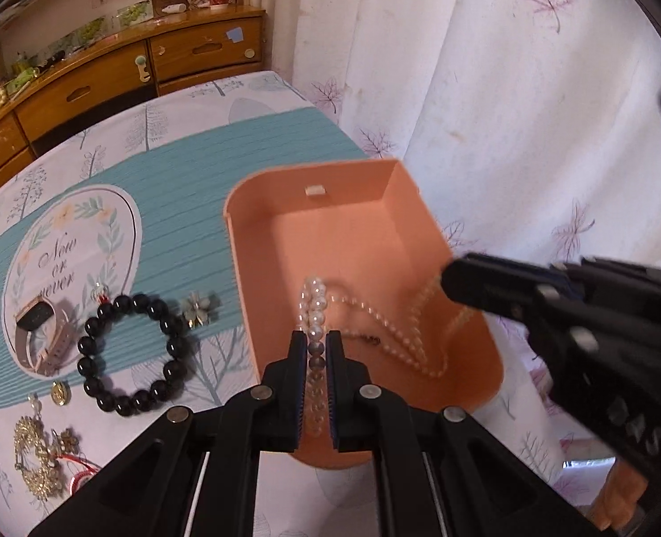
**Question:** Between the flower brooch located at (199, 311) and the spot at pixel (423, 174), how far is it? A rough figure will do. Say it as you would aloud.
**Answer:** Thirty-one centimetres

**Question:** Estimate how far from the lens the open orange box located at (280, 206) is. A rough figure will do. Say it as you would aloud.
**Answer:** Twenty centimetres

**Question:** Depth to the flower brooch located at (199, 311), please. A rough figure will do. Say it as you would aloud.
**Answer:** Sixteen centimetres

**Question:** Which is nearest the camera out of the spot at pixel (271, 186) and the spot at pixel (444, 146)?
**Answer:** The spot at pixel (271, 186)

